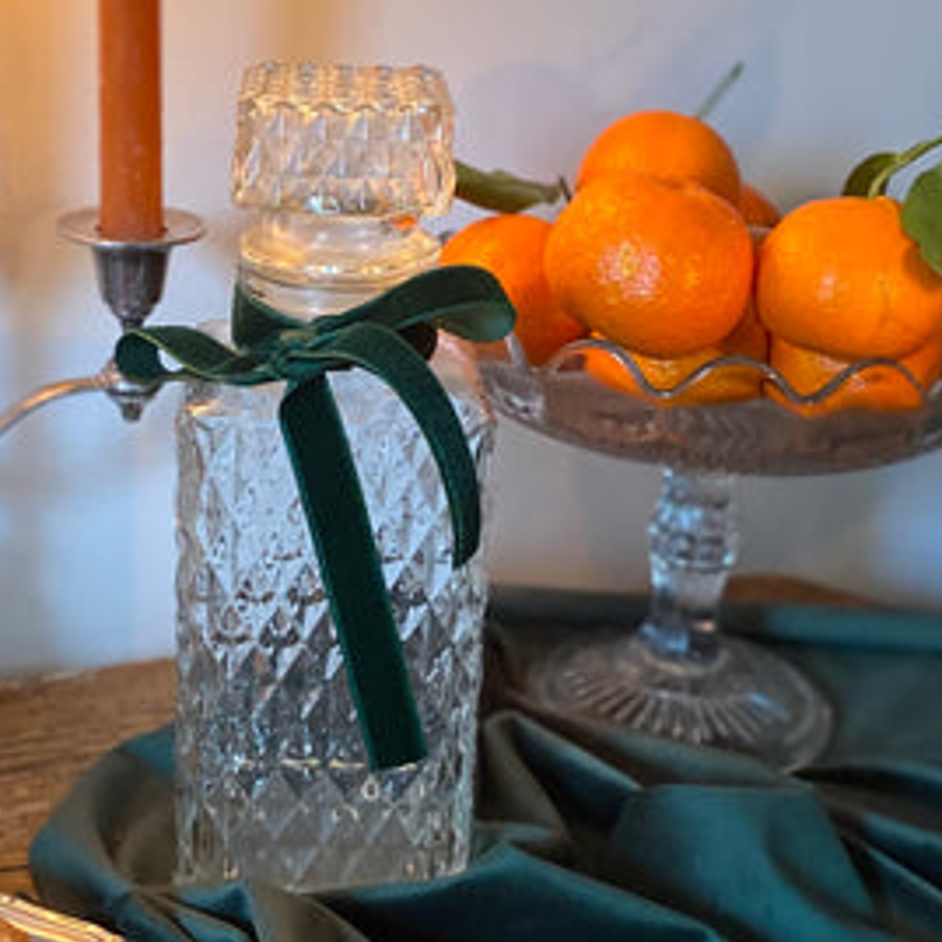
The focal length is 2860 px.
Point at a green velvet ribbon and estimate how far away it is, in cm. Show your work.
Pixel: (330, 453)
Edges: (327, 316), (407, 765)
Size in the image = √((407 - 327)² + (765 - 316)²) = 456 px
Physical size ≈ 12.9 cm
Distance from the camera = focal length × physical size / size in the image = 2860 × 12.9 / 456 = 80.9 cm
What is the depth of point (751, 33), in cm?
111.1
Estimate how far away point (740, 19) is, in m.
1.11
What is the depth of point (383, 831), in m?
0.89
